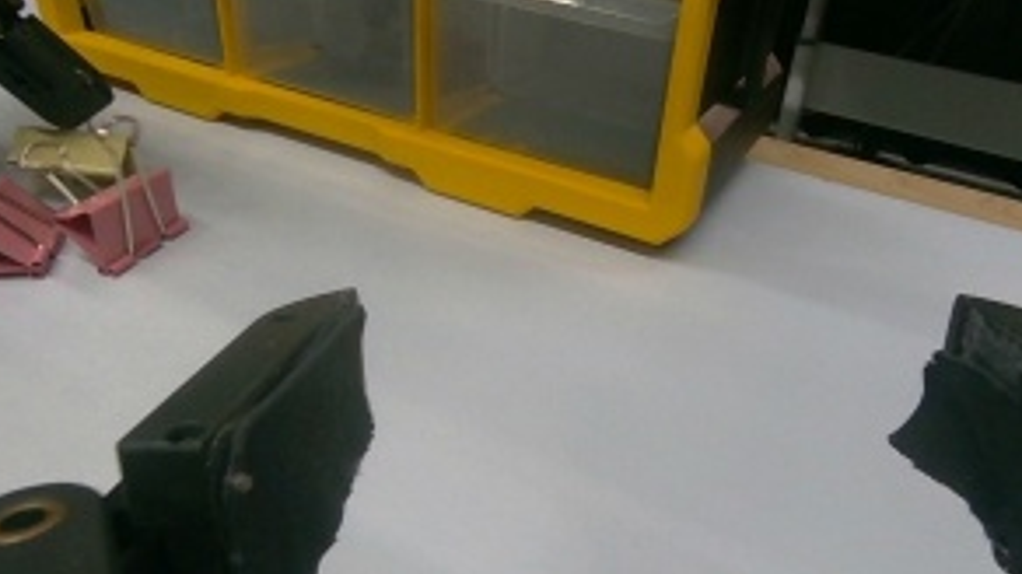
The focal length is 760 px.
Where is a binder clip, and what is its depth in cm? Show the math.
Position in the image: (124, 218)
Edge pixels: (57, 221), (145, 171)
Size in the image = √((145 − 57)² + (221 − 171)²) = 101 px
Physical size ≈ 3.7 cm
Distance from the camera = focal length × physical size / size in the image = 760 × 3.7 / 101 = 27.8 cm
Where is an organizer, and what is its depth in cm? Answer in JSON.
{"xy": [453, 22], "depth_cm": 32.8}
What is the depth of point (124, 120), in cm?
33.9
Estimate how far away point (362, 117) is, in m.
0.367
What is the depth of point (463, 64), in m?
0.336
